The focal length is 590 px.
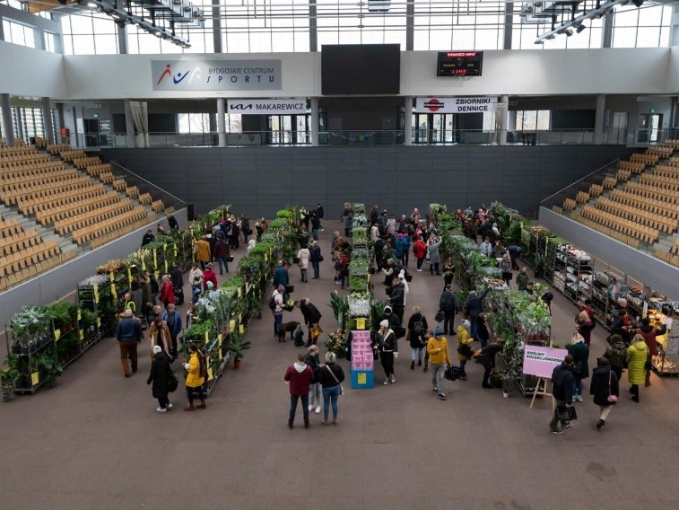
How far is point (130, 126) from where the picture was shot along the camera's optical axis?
1143 inches

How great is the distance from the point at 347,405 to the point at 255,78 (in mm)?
21498

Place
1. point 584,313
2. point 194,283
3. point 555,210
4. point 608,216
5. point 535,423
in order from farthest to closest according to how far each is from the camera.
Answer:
point 555,210 > point 608,216 > point 194,283 > point 584,313 > point 535,423

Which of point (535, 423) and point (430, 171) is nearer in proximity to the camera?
point (535, 423)

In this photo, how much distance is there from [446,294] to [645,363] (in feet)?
14.5

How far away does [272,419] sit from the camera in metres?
9.65

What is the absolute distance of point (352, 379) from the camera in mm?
10881

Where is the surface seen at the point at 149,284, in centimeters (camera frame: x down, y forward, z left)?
(72, 1447, 468)

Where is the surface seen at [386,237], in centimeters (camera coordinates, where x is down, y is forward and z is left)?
(-65, 2158, -172)

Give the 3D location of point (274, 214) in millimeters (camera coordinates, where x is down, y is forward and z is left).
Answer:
(-2073, 29738, 3321)

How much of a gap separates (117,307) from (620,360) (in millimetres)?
11017

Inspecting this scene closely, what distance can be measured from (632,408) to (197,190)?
936 inches

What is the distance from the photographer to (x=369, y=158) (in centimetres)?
2899

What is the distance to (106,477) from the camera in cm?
806

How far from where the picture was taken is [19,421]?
9663 millimetres

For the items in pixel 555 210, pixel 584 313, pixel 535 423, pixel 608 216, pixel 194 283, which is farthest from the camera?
pixel 555 210

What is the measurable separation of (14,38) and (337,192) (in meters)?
16.7

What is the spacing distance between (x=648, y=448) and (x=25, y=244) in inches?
670

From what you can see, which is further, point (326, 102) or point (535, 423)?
point (326, 102)

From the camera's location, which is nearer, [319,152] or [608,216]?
[608,216]

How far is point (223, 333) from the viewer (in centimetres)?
1152

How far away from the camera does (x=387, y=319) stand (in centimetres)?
1201

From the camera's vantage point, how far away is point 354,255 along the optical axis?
16.3m
